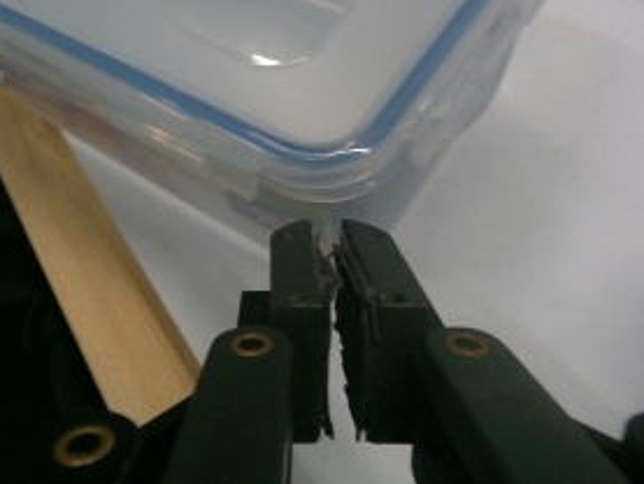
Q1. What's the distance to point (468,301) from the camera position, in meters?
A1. 0.159 m.

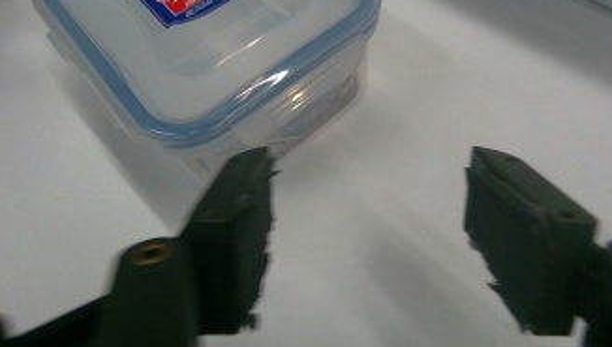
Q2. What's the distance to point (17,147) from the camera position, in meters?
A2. 0.191 m.

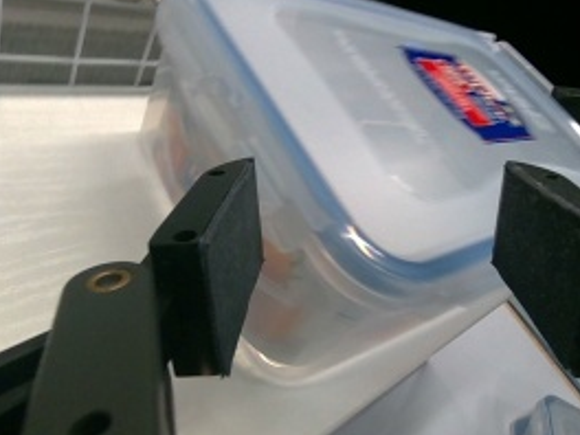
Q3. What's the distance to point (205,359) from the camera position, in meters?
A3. 0.085 m.

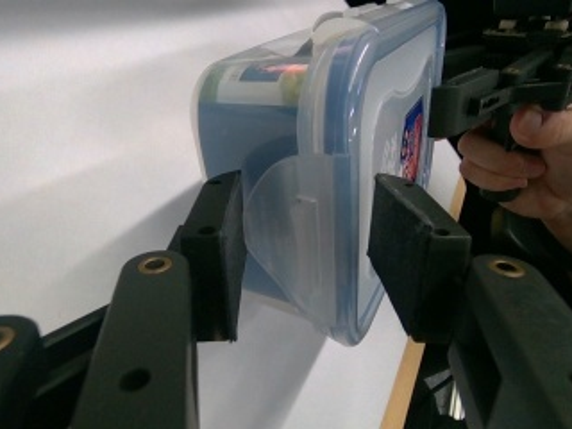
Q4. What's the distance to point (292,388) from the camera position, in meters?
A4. 0.154 m.

